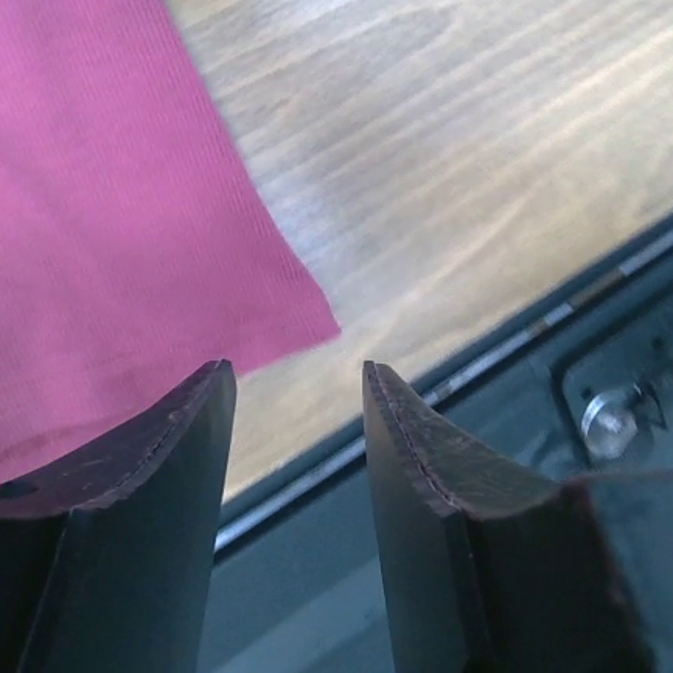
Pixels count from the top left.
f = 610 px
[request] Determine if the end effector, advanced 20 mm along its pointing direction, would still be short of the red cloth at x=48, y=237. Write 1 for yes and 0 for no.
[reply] 1
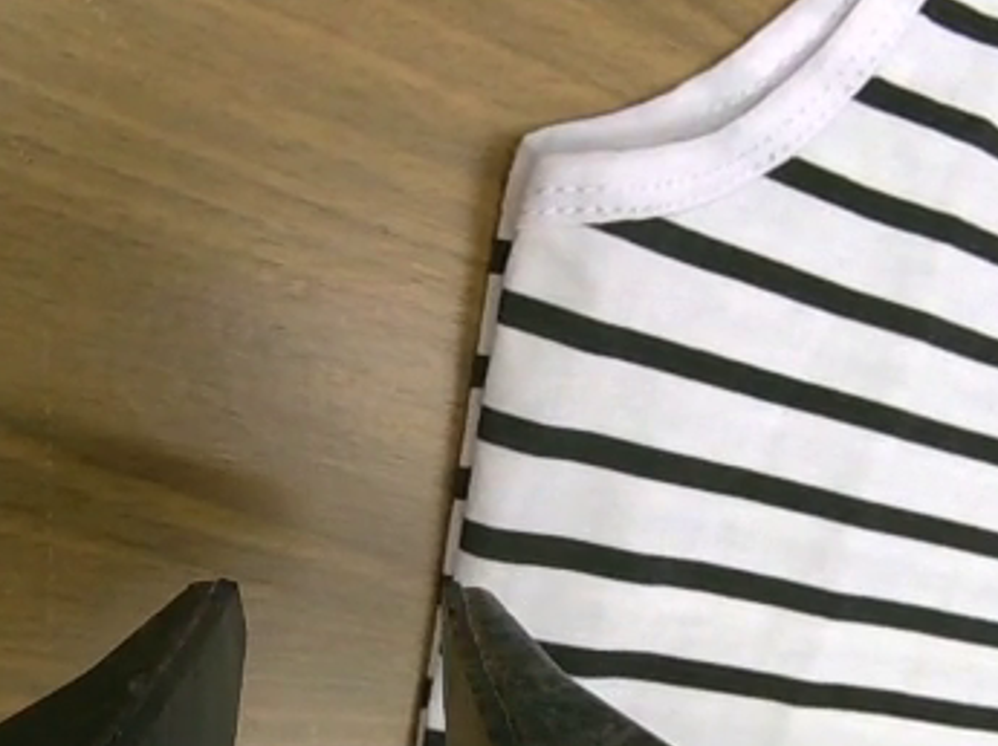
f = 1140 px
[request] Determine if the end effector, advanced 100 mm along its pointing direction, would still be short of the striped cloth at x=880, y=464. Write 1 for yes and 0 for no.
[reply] 0
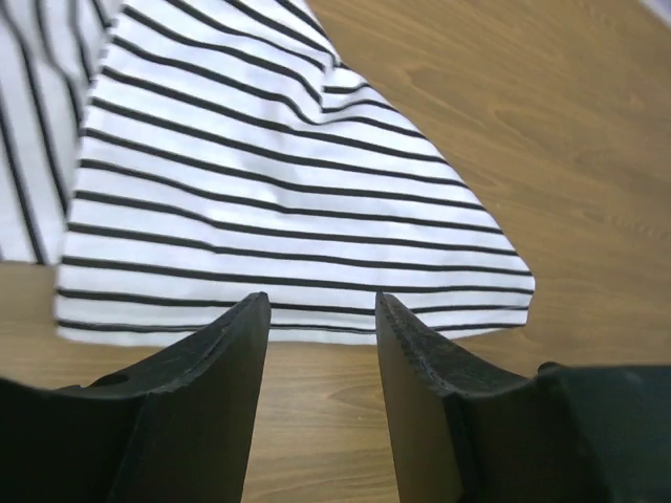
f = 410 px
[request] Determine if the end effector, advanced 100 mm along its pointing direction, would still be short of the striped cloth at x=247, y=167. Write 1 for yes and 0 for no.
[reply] 1
